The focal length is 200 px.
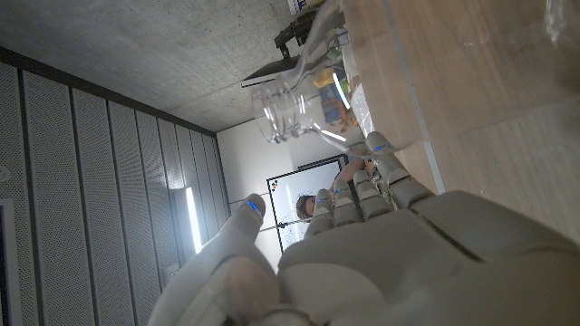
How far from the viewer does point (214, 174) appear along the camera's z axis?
7.610ft

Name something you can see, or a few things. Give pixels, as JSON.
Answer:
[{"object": "bottle", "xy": [292, 107]}]

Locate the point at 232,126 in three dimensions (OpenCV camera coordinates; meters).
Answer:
(-0.728, -0.535, 2.498)

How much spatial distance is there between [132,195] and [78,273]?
49.2 cm

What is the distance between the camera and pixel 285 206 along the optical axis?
2043 mm

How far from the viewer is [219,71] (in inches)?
61.91

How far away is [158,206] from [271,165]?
1179mm

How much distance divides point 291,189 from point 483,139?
6.245ft

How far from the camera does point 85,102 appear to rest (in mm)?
1286

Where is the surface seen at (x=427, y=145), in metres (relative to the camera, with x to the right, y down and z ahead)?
(0.164, -0.031, 0.241)

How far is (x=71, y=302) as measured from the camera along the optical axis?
101.0 cm

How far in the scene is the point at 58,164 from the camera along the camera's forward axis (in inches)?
43.08

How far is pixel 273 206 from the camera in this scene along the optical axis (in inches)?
81.80

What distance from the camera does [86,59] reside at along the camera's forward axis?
1197 mm

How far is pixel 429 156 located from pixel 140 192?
5.815ft

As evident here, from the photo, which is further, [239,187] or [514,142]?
[239,187]

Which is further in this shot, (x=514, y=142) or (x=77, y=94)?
(x=77, y=94)

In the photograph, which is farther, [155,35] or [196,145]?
[196,145]
